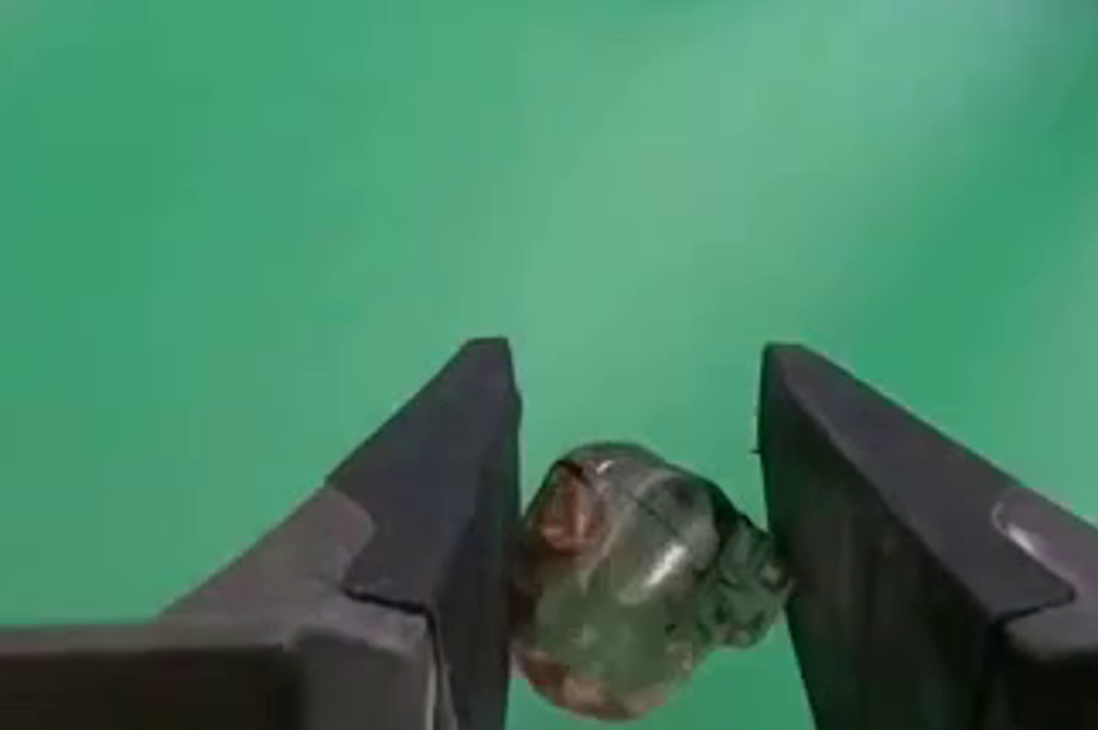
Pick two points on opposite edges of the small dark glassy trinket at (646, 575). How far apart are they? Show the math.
Actual size ≈ 1.9 cm
Opposite edges: (578, 711), (696, 476)
Apparent size = √((696 - 578)² + (711 - 476)²) = 263 px
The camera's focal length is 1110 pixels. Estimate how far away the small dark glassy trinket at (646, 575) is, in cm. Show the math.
Distance = focal length × actual size / apparent size = 1110 × 1.9 / 263 = 8.0 cm
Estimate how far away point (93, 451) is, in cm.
12.5
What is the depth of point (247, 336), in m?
0.14
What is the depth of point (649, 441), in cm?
15.2
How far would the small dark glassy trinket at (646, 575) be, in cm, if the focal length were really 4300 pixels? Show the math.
Distance = focal length × actual size / apparent size = 4300 × 1.9 / 263 = 31.1 cm
